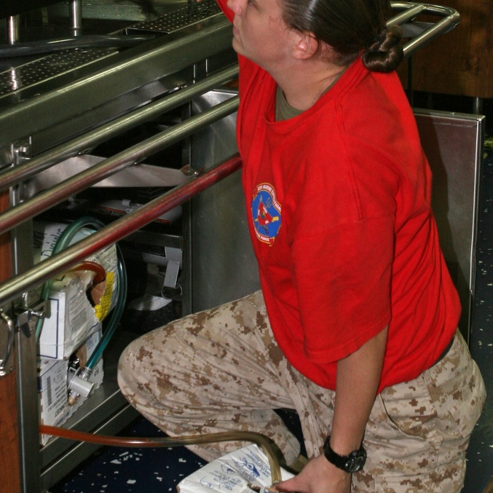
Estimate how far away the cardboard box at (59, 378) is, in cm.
208.4
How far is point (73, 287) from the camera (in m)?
2.270
